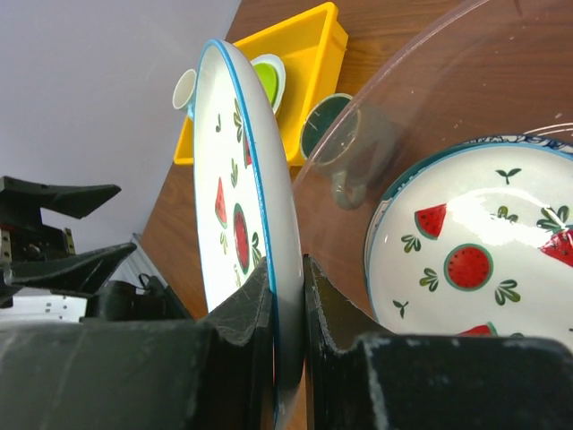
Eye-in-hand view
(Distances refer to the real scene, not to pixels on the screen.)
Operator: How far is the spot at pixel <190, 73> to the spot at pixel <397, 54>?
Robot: About 20.1 in.
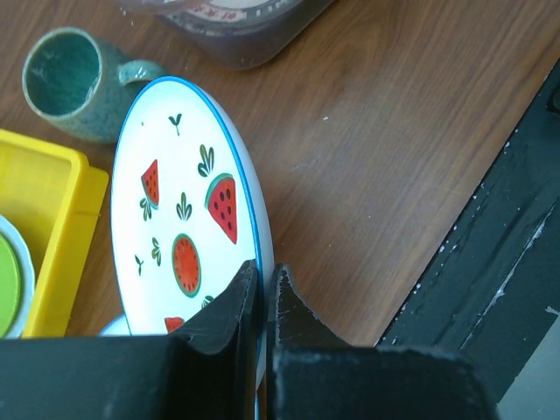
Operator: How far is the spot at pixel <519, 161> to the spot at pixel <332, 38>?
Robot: About 8.7 in.
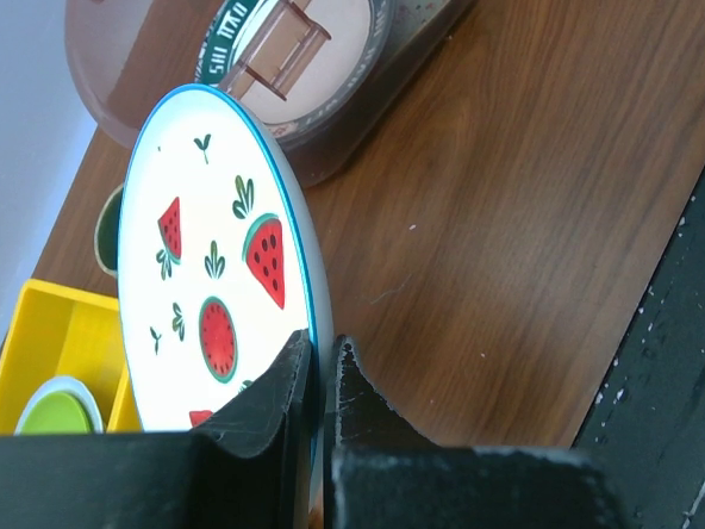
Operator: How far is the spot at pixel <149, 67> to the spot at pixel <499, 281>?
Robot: About 15.4 in.
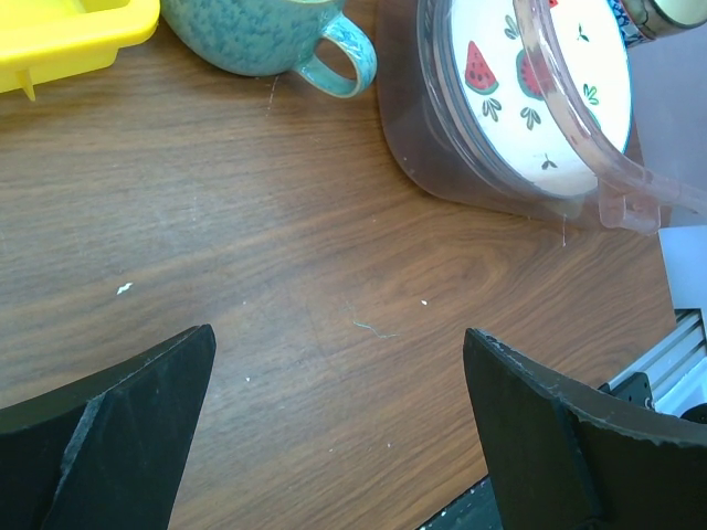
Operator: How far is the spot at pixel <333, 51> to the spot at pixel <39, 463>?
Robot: About 12.5 in.
